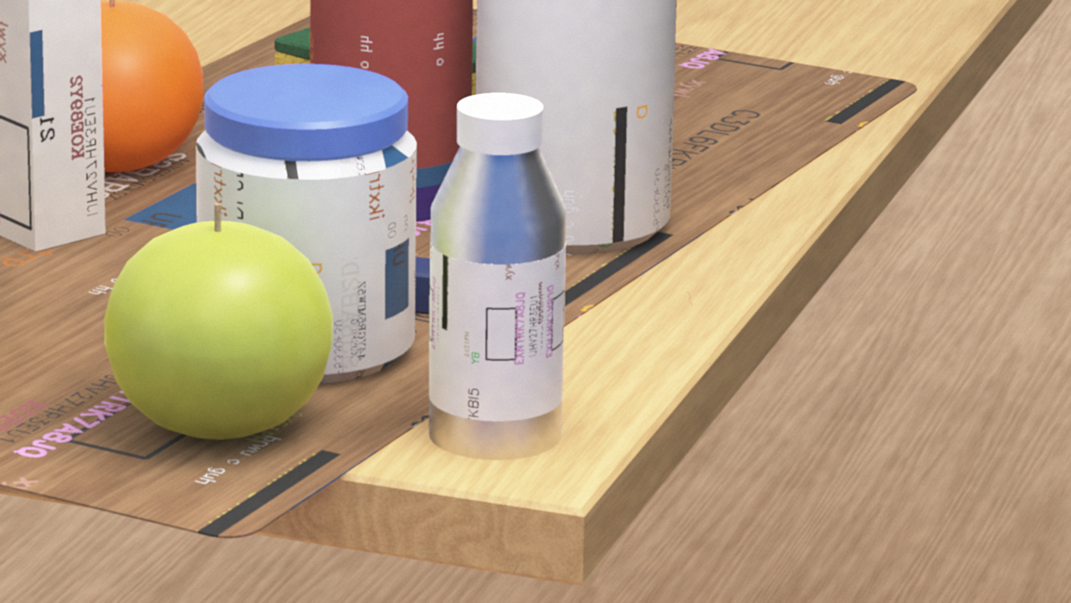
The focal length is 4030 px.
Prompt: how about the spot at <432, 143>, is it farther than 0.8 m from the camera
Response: yes

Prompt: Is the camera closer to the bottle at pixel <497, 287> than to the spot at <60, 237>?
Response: yes

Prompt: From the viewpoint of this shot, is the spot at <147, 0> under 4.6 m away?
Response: yes

